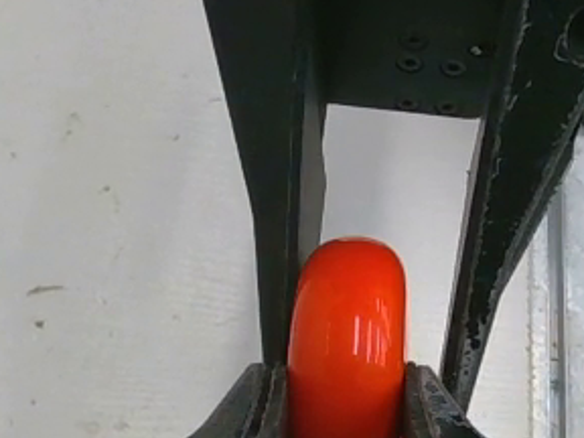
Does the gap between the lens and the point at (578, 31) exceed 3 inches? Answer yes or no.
yes

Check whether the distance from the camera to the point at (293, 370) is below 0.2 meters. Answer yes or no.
yes

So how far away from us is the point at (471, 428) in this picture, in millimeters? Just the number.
106

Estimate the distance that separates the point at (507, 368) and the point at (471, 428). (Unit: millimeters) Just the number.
289

